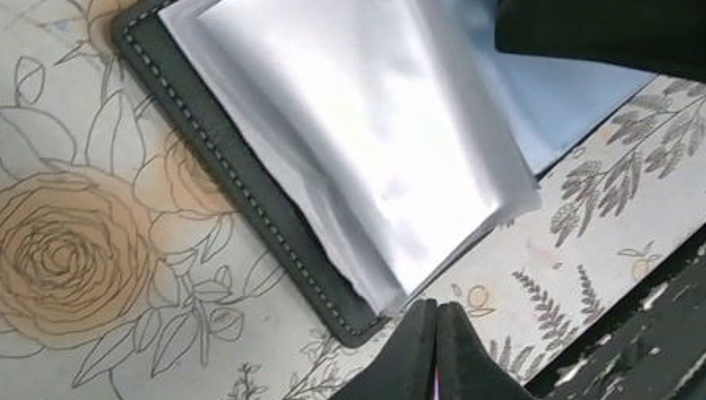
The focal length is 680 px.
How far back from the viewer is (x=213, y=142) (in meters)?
0.17

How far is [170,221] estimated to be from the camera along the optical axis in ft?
0.57

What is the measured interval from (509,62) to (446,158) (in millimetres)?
38

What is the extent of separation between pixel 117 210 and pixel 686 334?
0.689 ft

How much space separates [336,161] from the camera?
17.6 centimetres

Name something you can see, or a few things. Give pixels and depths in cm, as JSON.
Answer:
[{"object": "card holder", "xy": [361, 111], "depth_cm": 17.9}]

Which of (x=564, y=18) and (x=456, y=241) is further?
(x=456, y=241)

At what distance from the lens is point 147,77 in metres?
0.17

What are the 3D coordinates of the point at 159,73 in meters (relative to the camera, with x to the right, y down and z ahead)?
(-0.044, -0.030, 0.168)

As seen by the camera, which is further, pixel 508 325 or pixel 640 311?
pixel 640 311

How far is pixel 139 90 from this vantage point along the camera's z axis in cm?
17.0

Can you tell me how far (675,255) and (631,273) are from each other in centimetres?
2.8

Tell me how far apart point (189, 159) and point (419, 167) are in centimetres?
6.0

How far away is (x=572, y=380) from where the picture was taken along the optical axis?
23.0 centimetres

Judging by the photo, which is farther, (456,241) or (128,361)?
(456,241)

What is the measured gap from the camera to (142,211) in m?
0.17

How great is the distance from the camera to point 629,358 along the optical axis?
24.0 centimetres

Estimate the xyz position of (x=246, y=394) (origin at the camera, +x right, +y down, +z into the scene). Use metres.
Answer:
(-0.028, 0.052, 0.185)
